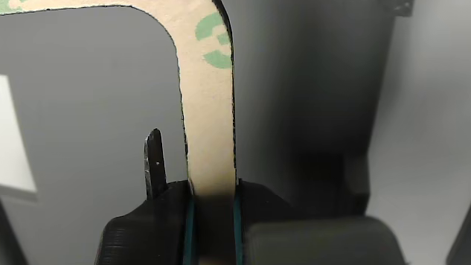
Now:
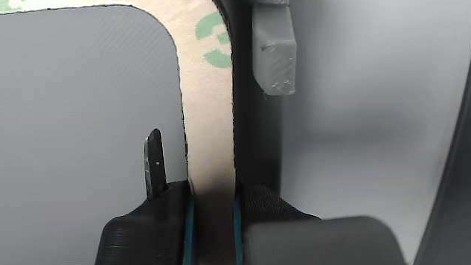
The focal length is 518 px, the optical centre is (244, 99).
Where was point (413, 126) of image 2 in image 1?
out of view
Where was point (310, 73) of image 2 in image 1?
[401, 25]
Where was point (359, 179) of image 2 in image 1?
[432, 128]
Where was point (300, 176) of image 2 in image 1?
[382, 119]
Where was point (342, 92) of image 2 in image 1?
[426, 46]
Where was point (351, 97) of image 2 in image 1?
[433, 51]
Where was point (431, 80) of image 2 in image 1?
out of view
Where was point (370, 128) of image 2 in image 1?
[446, 81]
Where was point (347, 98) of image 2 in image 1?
[430, 52]
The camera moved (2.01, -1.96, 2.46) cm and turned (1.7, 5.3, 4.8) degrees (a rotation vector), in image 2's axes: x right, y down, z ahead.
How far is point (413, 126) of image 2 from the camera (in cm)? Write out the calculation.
Match in image 1: out of view, so can't triangulate
Depth by eye: about 19.7 cm
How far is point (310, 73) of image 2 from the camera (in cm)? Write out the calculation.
Match in image 1: (401, 25)
Lens distortion: too large to triangulate
Depth by eye: about 18.5 cm
